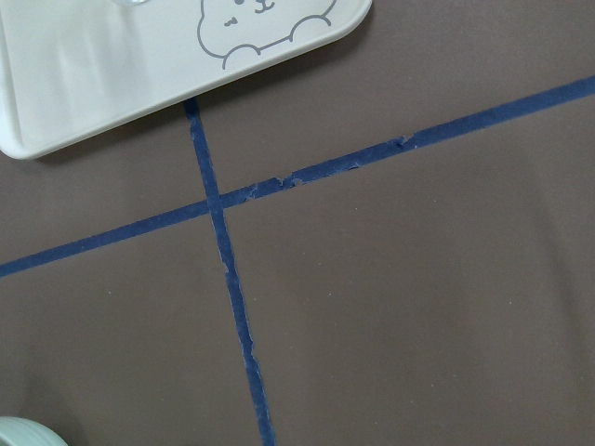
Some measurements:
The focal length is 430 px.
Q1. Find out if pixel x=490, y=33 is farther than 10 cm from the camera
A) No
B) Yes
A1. B

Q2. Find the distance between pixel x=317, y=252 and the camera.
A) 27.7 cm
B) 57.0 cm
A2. A

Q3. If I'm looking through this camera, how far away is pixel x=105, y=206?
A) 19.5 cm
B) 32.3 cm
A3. B

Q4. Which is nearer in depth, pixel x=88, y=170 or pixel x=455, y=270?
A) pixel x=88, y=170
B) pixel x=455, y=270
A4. B

